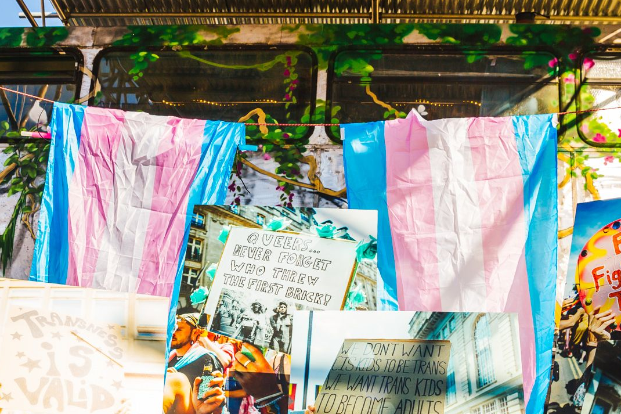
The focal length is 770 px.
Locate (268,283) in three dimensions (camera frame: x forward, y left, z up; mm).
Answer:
(4039, 221, -400)

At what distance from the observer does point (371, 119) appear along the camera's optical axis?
483 cm

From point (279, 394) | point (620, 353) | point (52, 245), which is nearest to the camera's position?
point (620, 353)

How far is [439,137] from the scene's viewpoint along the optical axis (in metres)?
4.57

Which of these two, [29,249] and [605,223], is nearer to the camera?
[605,223]

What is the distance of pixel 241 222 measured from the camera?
4289mm

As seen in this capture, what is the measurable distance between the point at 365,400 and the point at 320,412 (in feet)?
0.66

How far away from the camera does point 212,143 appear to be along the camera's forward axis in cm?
466

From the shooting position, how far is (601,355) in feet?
9.79

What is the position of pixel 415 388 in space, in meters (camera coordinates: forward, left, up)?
(3.15, -0.43, -0.75)

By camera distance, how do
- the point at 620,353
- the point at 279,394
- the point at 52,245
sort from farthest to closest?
1. the point at 52,245
2. the point at 279,394
3. the point at 620,353

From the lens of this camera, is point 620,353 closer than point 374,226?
Yes

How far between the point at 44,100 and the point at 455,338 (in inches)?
124

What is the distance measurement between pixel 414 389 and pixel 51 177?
265cm

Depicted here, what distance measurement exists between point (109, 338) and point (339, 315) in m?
1.02

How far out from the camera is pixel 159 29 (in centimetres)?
509

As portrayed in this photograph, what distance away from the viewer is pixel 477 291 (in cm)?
425

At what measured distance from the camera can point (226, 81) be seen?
4985mm

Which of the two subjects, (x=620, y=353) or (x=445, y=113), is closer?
(x=620, y=353)

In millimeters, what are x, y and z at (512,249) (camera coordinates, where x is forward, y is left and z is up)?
(4312, -1122, -239)

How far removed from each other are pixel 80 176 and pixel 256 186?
1055 millimetres

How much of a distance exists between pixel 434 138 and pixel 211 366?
1863mm

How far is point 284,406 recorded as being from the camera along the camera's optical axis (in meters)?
3.75
